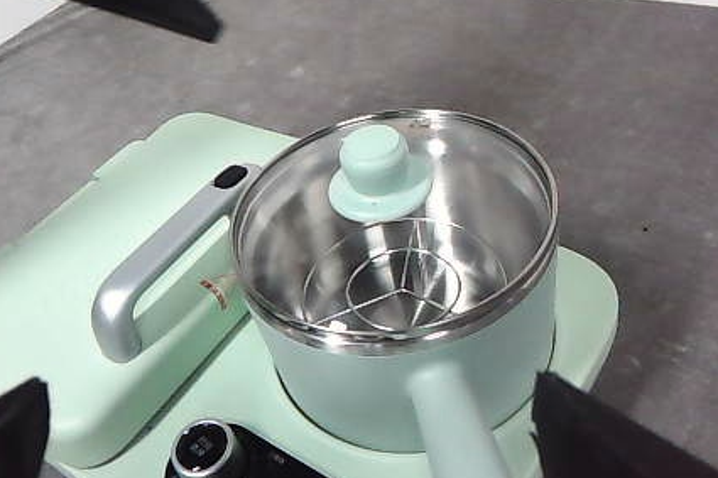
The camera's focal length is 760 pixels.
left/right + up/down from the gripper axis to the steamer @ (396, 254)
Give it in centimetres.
Right 5.3 cm / down 8.6 cm.
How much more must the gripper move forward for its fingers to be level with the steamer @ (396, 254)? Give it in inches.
9.8 in.
